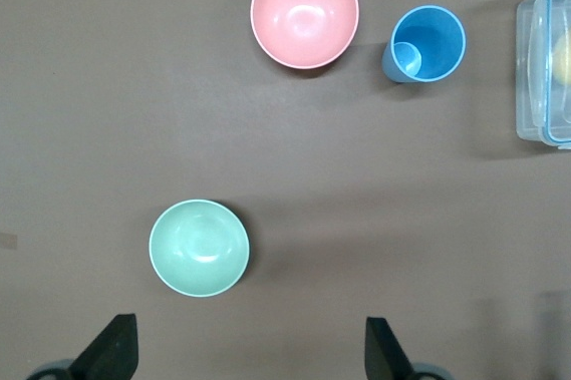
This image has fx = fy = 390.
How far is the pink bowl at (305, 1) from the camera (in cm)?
49.2
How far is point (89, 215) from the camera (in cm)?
57.6
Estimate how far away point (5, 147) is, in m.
0.567
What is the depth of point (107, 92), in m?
0.554
